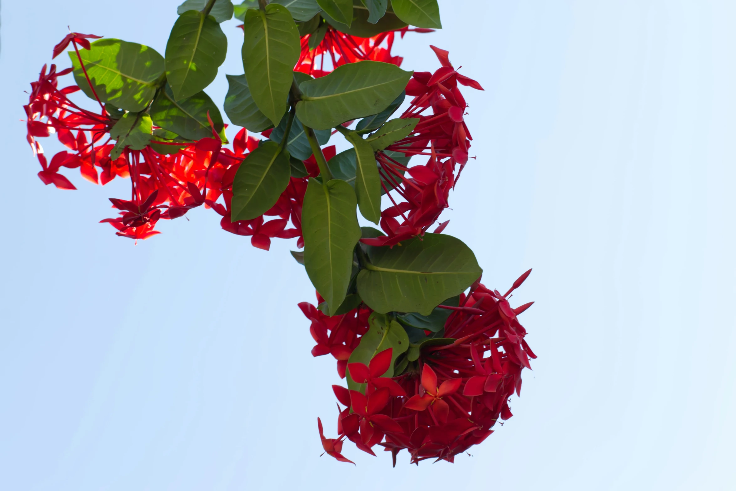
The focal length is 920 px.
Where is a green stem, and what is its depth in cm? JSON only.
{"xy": [318, 155], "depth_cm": 48.7}
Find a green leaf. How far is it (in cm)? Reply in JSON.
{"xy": [330, 238], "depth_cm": 47.5}
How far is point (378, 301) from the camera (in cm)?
49.0
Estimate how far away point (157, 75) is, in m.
0.50
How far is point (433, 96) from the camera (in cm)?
49.5
